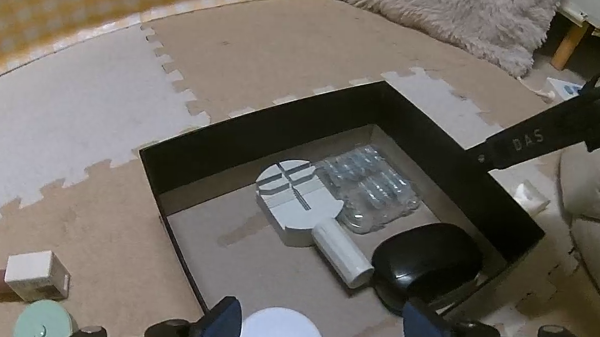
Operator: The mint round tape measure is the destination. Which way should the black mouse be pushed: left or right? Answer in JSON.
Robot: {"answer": "left"}
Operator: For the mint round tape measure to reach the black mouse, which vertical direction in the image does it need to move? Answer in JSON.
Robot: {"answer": "up"}
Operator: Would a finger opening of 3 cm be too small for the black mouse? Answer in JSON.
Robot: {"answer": true}
